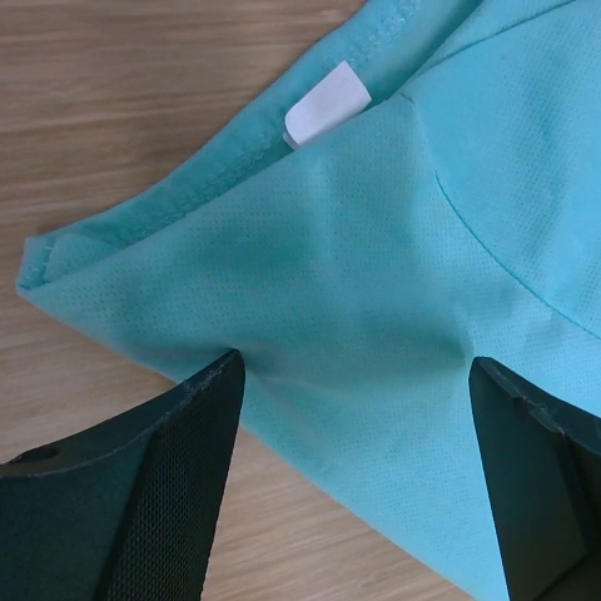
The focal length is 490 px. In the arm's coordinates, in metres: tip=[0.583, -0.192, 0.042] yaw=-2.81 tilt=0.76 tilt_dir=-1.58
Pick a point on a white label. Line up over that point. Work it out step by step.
White label: pixel (338, 99)
Going straight down, the gripper lands at: (351, 355)
Error right in the picture ≈ -0.004 m
Error up in the picture ≈ 0.078 m
Picture right, in the arm's axes = (cos(yaw), sin(yaw)) = (cos(-2.81), sin(-2.81)) = (-0.946, -0.326)
Picture up, in the arm's axes = (-sin(yaw), cos(yaw)) = (0.326, -0.946)
Move = error right × picture right + error up × picture up = -0.004 × (-0.946, -0.326) + 0.078 × (0.326, -0.946) = (0.029, -0.072) m
New position = tip + move = (0.583, -0.192) + (0.029, -0.072) = (0.612, -0.264) m
Length of the move = √(0.029² + (-0.072)²) = 0.078 m
Lined up before moving (within 0.02 m)? 0.078 ≥ 0.02, so no
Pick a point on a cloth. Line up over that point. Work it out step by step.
Cloth: pixel (544, 203)
Going straight down, the gripper lands at: (351, 355)
Error right in the picture ≈ 0.067 m
Error up in the picture ≈ 0.049 m
Picture right, in the arm's axes = (cos(yaw), sin(yaw)) = (cos(-2.81), sin(-2.81)) = (-0.946, -0.326)
Picture up, in the arm's axes = (-sin(yaw), cos(yaw)) = (0.326, -0.946)
Move = error right × picture right + error up × picture up = 0.067 × (-0.946, -0.326) + 0.049 × (0.326, -0.946) = (-0.047, -0.068) m
New position = tip + move = (0.583, -0.192) + (-0.047, -0.068) = (0.536, -0.260) m
Length of the move = √((-0.047)² + (-0.068)²) = 0.083 m
Lined up before moving (within 0.02 m)? 0.083 ≥ 0.02, so no
